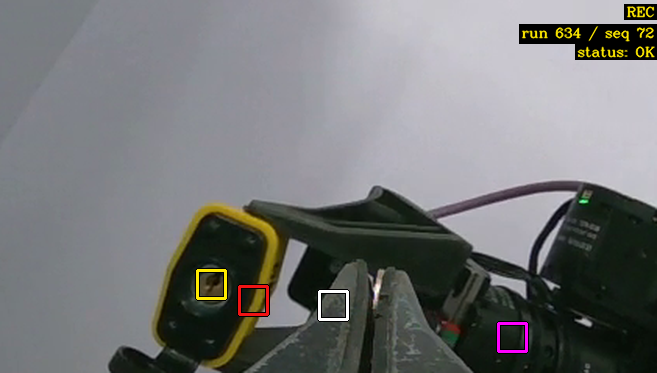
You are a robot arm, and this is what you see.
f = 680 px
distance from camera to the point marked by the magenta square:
28.5 cm
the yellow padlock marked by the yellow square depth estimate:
21.5 cm
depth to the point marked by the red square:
21.5 cm
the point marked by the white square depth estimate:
11.6 cm
